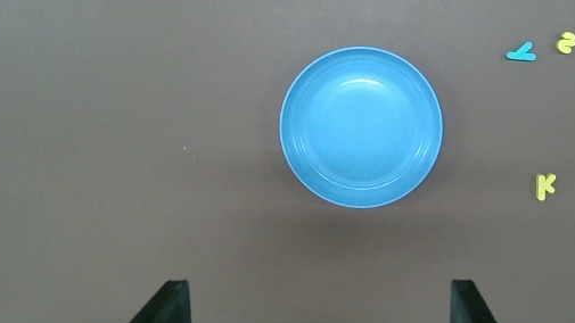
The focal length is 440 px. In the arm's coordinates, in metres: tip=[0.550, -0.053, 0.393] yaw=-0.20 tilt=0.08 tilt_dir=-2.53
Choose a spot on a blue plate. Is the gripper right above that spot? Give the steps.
Blue plate: at (360, 113)
Where the gripper would land: (359, 126)
Error right in the picture ~ 0.001 m
Error up in the picture ~ 0.016 m
Picture right, in the arm's axes = (cos(yaw), sin(yaw)) = (cos(-0.20), sin(-0.20)) = (0.980, -0.199)
Picture up, in the arm's axes = (-sin(yaw), cos(yaw)) = (0.199, 0.980)
Move = error right * picture right + error up * picture up = 0.001 * (0.980, -0.199) + 0.016 * (0.199, 0.980) = (0.004, 0.015) m
New position = tip + move = (0.550, -0.053) + (0.004, 0.015) = (0.554, -0.038) m
Length of the move = sqrt(0.004**2 + 0.015**2) = 0.016 m
Lined up (within 0.02 m)? 0.016 < 0.02, so yes
